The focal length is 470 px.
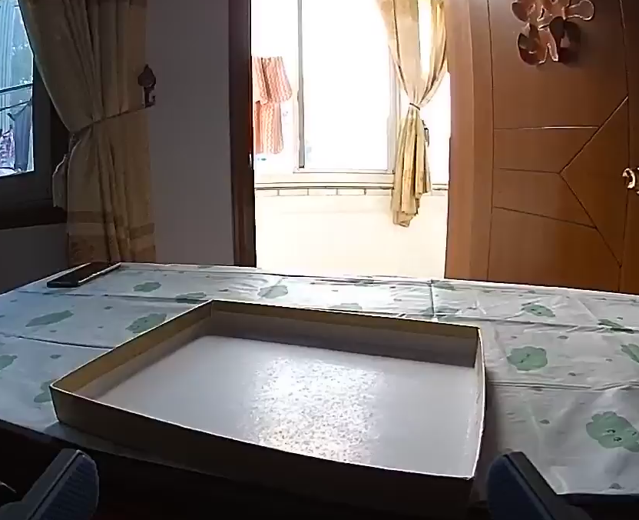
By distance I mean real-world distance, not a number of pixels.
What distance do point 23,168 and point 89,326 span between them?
0.982 metres

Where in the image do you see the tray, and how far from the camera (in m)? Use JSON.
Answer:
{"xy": [69, 395], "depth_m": 0.263}

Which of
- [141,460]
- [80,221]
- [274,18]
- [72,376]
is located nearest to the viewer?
[141,460]

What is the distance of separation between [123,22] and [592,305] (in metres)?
1.204

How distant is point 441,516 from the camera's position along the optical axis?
0.194m

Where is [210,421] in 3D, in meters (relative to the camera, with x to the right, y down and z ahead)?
(-0.073, 0.107, 0.295)

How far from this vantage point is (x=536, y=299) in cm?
59.1

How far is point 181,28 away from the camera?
1.149 m

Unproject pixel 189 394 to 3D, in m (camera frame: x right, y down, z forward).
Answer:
(-0.098, 0.100, 0.336)

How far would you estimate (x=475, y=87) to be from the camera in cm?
144.7

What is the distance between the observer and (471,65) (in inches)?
57.29

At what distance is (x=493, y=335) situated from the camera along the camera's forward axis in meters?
0.460

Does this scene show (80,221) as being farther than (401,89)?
No

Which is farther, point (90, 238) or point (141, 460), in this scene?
point (90, 238)

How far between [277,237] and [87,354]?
8.293 ft

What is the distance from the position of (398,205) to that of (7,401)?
2864mm

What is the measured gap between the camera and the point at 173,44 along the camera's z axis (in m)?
1.152

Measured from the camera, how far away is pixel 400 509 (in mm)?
197
